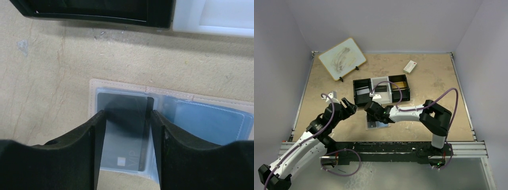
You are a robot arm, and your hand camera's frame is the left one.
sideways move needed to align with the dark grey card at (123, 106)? Left: 5 mm.
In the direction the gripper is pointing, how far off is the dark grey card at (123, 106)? 8 mm.
